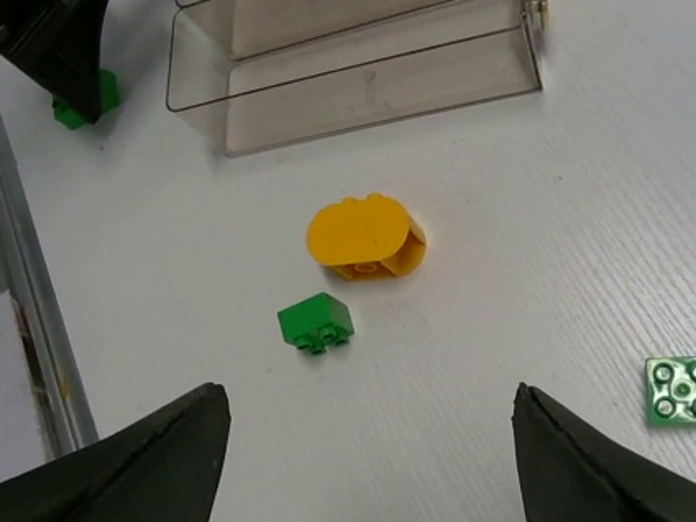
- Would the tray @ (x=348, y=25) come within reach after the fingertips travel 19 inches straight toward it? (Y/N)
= Y
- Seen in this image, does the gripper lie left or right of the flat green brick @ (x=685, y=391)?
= left
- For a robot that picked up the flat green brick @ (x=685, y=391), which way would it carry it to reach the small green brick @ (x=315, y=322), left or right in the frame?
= left
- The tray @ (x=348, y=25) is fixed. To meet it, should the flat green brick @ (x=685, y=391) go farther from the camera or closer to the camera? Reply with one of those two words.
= farther
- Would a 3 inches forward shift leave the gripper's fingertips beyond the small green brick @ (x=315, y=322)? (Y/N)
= N
